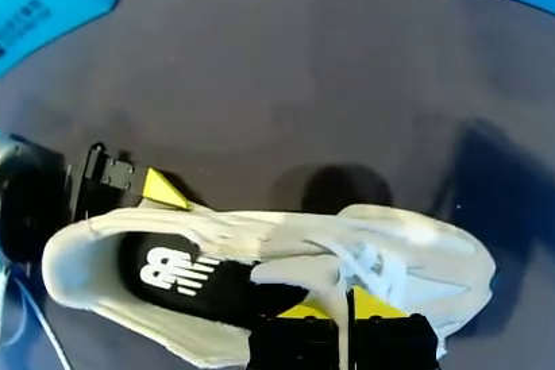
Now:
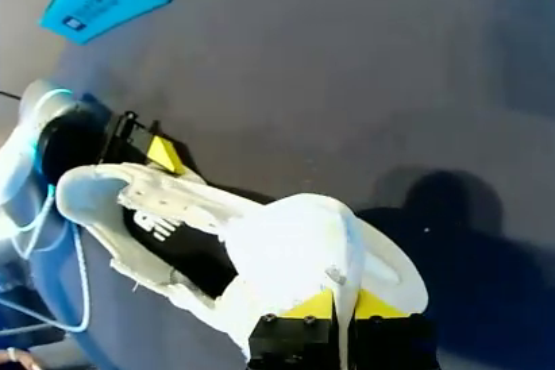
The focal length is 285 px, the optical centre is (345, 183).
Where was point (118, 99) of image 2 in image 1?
[60, 133]
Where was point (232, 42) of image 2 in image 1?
[212, 49]
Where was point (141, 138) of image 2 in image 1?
[124, 174]
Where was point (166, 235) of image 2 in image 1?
[197, 287]
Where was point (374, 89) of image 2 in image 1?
[386, 91]
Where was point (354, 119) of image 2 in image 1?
[374, 121]
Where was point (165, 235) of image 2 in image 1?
[195, 288]
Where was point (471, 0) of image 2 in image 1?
[447, 6]
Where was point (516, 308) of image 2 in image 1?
[528, 254]
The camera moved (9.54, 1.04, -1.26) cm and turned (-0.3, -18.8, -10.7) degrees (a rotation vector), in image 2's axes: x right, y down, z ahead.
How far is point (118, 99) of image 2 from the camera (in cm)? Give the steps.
In image 1: (60, 133)
Lens distortion: too large to triangulate
Estimated depth ≈ 29.4 cm
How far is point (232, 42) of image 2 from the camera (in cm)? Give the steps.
In image 1: (212, 49)
Lens distortion: too large to triangulate
Estimated depth ≈ 25.0 cm
